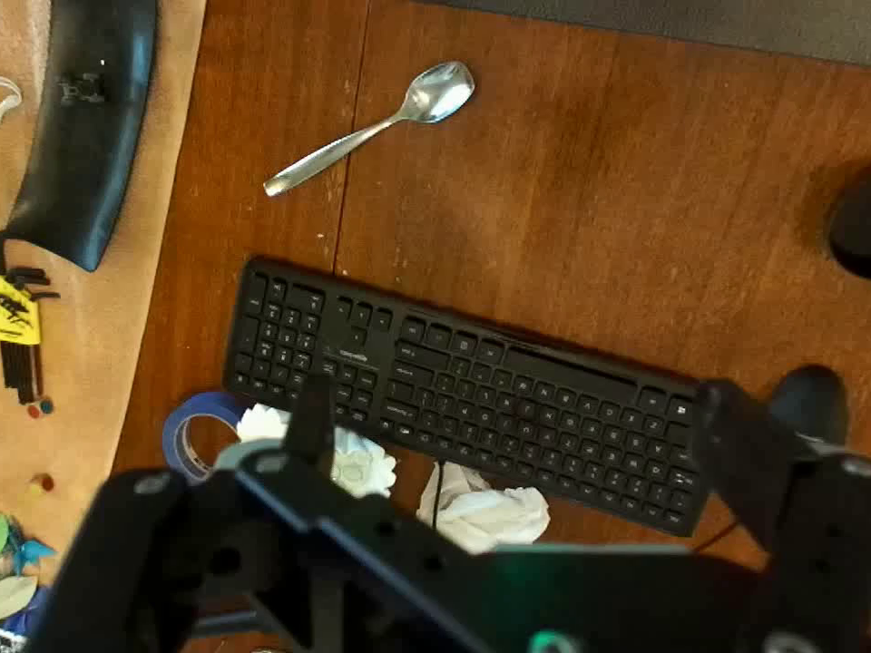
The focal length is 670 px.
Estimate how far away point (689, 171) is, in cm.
51.2
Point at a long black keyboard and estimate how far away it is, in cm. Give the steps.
Location: (559, 418)
Endpoints: (452, 461), (493, 325)
Span in pixels = sqrt((493 - 452)^2 + (461 - 325)^2) = 142 px
Actual span ≈ 13.3 cm
Distance = focal length * actual span / span in pixels = 670 * 13.3 / 142 = 62.8 cm
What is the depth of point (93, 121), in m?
0.581
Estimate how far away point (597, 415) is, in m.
0.571
